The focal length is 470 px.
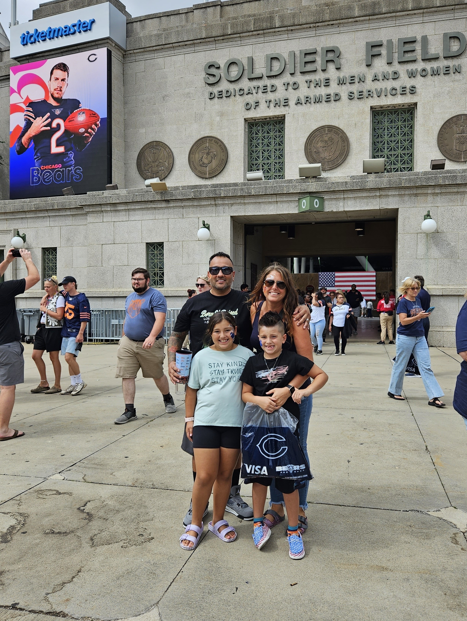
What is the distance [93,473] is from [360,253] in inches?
783

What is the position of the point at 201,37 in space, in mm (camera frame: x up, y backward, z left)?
(10382, -17559, 1208)

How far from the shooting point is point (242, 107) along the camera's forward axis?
1730 centimetres

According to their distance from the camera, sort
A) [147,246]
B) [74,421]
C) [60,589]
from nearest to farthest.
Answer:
1. [60,589]
2. [74,421]
3. [147,246]

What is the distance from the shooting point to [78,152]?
61.1ft

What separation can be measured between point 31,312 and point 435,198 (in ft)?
44.6

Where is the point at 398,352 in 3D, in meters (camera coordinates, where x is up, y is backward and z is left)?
(-0.63, -7.06, -2.50)

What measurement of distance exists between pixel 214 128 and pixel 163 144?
2197mm

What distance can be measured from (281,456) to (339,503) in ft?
3.74

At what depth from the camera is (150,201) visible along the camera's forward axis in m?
15.9

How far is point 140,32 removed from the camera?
18.7m

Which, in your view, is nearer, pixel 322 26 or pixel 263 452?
pixel 263 452

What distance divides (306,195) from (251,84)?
577 cm

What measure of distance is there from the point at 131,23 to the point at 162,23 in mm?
1365

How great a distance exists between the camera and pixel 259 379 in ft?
9.99

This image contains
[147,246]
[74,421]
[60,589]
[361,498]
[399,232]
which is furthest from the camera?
[147,246]

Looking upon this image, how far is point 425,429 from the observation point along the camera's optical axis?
5.67 metres

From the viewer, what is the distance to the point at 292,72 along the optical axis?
54.8ft

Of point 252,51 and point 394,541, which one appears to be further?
point 252,51

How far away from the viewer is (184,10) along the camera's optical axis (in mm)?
18202

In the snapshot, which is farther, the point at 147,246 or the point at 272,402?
the point at 147,246

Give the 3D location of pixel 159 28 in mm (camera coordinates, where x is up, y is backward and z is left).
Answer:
(11248, -18481, 2945)

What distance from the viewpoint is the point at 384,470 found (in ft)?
14.4
